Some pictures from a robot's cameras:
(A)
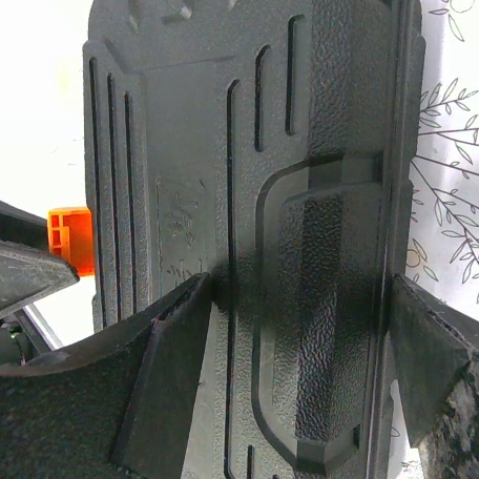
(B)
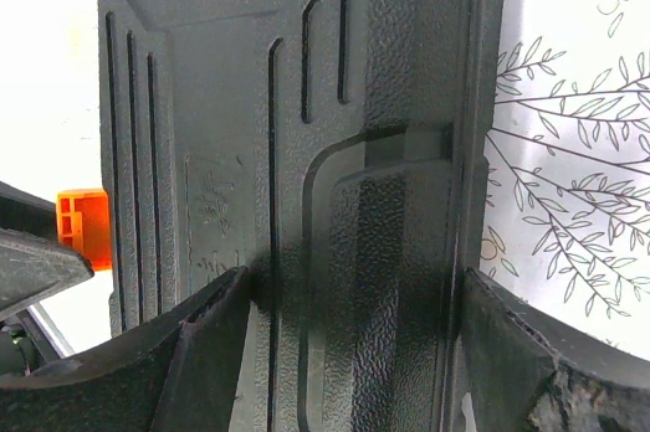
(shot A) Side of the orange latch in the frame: left.
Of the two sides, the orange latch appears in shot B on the left.
